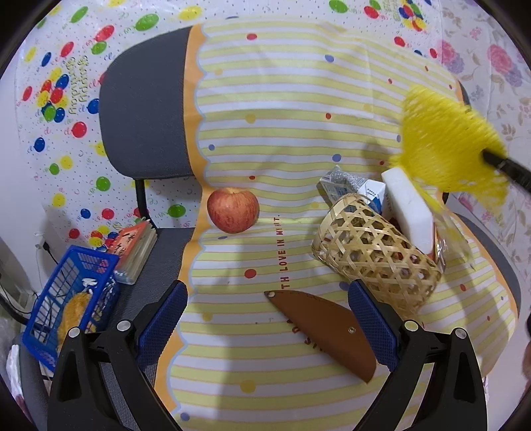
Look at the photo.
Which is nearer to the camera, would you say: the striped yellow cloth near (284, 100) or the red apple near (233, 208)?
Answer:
striped yellow cloth
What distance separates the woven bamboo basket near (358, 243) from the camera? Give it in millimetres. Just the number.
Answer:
184
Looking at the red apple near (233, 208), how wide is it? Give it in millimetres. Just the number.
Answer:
82
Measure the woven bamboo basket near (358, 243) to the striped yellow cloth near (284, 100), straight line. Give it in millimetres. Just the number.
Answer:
206
